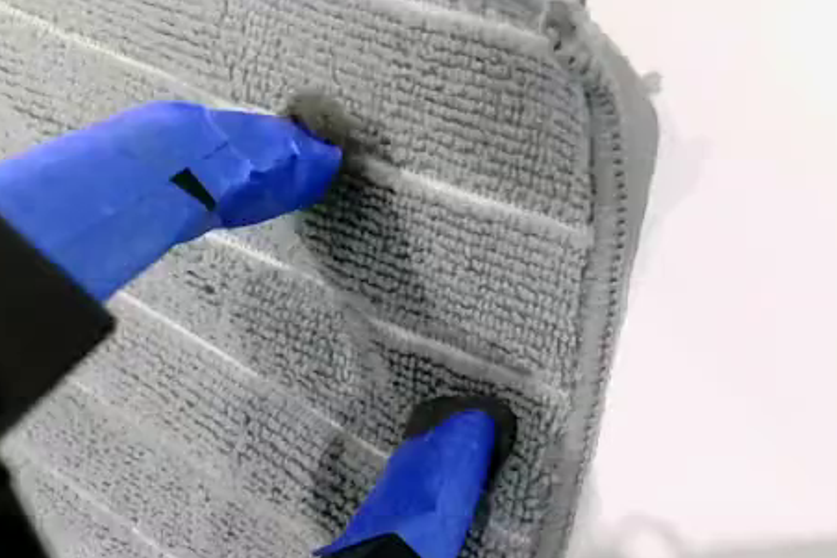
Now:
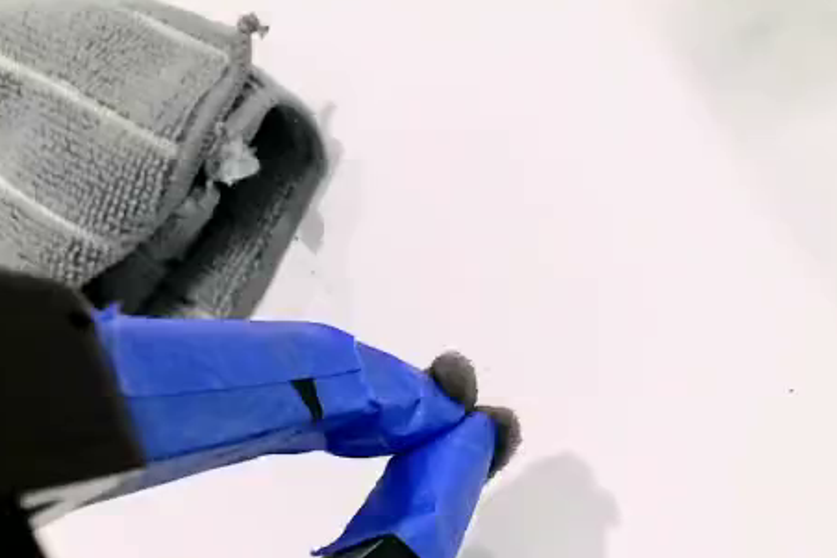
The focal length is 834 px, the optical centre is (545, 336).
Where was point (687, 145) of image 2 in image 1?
out of view
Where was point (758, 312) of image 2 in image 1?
out of view
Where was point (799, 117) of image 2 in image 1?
out of view
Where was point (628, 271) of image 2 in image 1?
out of view
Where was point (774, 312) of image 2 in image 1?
out of view
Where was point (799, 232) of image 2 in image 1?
out of view
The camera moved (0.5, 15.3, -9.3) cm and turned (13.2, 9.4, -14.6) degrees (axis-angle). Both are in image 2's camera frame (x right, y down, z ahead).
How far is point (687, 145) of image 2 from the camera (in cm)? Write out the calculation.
In image 1: out of view, so can't triangulate
Depth by eye ≈ 18.5 cm
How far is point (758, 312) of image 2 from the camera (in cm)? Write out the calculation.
In image 1: out of view, so can't triangulate
Depth by eye ≈ 17.8 cm
